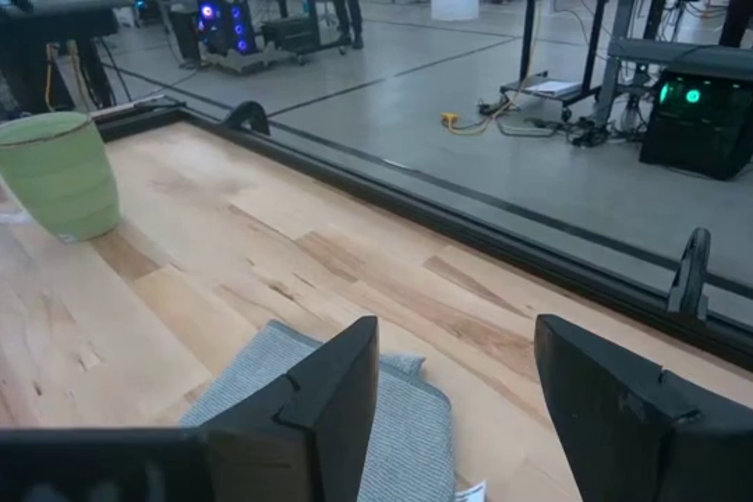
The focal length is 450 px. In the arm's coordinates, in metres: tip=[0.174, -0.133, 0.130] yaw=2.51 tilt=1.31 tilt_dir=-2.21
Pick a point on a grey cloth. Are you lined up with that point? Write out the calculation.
Grey cloth: pixel (407, 472)
Spot straight below the gripper: below the image
Error right in the image ≈ -0.012 m
Error up in the image ≈ 0.043 m
Image right, in the arm's axes = (cos(yaw), sin(yaw)) = (cos(2.51), sin(2.51)) = (-0.807, 0.590)
Image up, in the arm's axes = (-sin(yaw), cos(yaw)) = (-0.590, -0.807)
Move = error right · image right + error up · image up = -0.012 · (-0.807, 0.590) + 0.043 · (-0.590, -0.807) = (-0.016, -0.042) m
Goal = tip + move = (0.174, -0.133) + (-0.016, -0.042) = (0.158, -0.175) m
Length of the move = √((-0.016)² + (-0.042)²) = 0.045 m
Lined up (within 0.02 m)? 0.045 ≥ 0.02, so no
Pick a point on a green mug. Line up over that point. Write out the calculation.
Green mug: pixel (42, 152)
Spot straight below the gripper: below the image
Error right in the image ≈ -0.326 m
Error up in the image ≈ 0.281 m
Image right, in the arm's axes = (cos(yaw), sin(yaw)) = (cos(2.51), sin(2.51)) = (-0.807, 0.590)
Image up, in the arm's axes = (-sin(yaw), cos(yaw)) = (-0.590, -0.807)
Move = error right · image right + error up · image up = -0.326 · (-0.807, 0.590) + 0.281 · (-0.590, -0.807) = (0.097, -0.419) m
Goal = tip + move = (0.174, -0.133) + (0.097, -0.419) = (0.271, -0.552) m
Length of the move = √(0.097² + (-0.419)²) = 0.430 m
Already lined up (within 0.02 m)? 0.430 ≥ 0.02, so no
